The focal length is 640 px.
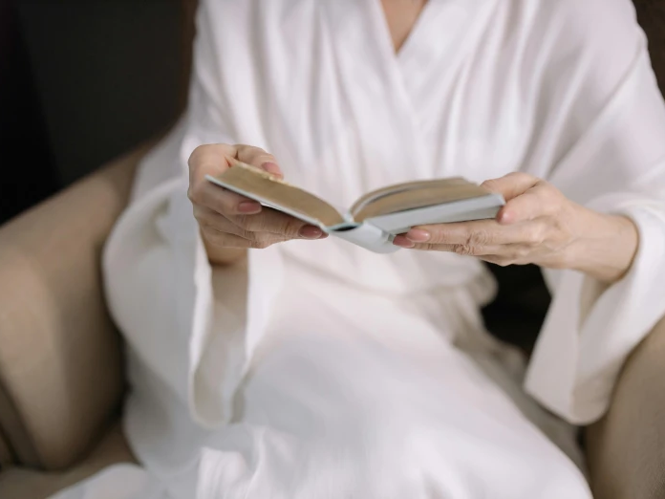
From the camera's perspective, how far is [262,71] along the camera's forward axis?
35.0 inches

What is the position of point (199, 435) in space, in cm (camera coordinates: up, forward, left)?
(-24, 84, 17)

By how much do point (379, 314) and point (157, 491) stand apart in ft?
1.18

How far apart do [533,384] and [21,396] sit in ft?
2.22

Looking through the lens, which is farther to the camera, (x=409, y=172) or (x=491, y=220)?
(x=409, y=172)

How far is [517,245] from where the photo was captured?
0.65m

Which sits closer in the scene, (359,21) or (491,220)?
(491,220)

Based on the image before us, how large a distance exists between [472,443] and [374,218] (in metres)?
0.33

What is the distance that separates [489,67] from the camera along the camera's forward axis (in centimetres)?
88

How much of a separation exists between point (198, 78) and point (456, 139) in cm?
38

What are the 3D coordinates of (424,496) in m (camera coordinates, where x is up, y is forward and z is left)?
(-0.26, 0.67, -0.10)

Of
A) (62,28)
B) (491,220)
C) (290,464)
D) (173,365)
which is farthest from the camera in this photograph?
(62,28)

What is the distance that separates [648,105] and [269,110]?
0.51 metres

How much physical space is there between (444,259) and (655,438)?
0.35 meters

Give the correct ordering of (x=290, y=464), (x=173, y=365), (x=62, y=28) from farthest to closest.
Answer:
(x=62, y=28) → (x=173, y=365) → (x=290, y=464)

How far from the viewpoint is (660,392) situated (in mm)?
711

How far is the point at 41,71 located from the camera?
1.53 meters

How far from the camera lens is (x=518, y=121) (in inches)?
34.8

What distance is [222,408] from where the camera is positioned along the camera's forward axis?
2.68 feet

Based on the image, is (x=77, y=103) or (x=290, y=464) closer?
(x=290, y=464)

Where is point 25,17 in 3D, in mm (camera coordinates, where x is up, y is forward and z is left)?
(534, 1478, 708)

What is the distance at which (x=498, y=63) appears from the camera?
0.88 metres

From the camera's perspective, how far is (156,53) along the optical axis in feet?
4.90
